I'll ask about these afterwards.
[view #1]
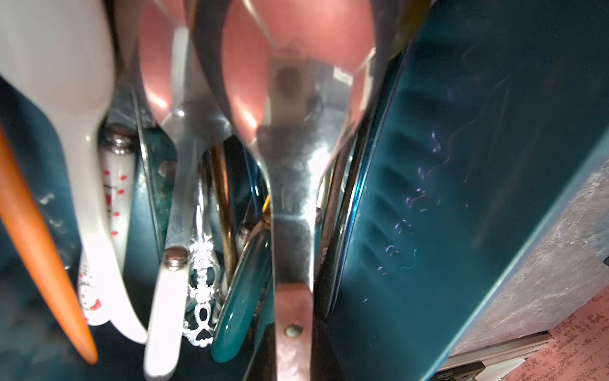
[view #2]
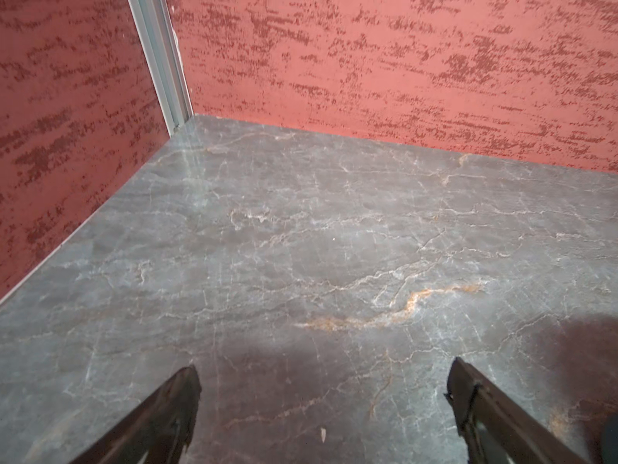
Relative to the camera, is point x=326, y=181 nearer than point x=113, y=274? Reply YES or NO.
NO.

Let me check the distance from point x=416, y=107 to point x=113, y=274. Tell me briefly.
Point x=416, y=107 and point x=113, y=274 sit about 41.7 cm from each other.

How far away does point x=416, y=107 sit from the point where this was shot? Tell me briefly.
Point x=416, y=107 has a depth from the camera of 38.6 cm.

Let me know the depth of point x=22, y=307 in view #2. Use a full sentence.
In camera coordinates, point x=22, y=307 in view #2 has a depth of 20.0 cm.

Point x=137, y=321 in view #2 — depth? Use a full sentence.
Relative to the camera, point x=137, y=321 in view #2 sits at a depth of 19.6 cm.

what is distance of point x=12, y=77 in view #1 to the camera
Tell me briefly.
The camera depth at point x=12, y=77 in view #1 is 5.5 cm.

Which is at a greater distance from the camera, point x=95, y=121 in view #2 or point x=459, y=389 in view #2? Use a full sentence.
Looking at point x=95, y=121 in view #2 and point x=459, y=389 in view #2, the one further back is point x=95, y=121 in view #2.

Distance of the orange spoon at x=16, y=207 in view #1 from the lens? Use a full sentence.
The distance from the camera to the orange spoon at x=16, y=207 in view #1 is 6.9 cm.

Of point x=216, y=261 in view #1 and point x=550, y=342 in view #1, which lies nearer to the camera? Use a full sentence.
Of point x=216, y=261 in view #1 and point x=550, y=342 in view #1, the lower depth value goes to point x=216, y=261 in view #1.

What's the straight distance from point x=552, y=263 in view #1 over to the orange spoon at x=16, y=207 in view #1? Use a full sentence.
Between point x=552, y=263 in view #1 and the orange spoon at x=16, y=207 in view #1, the distance is 43.1 cm.

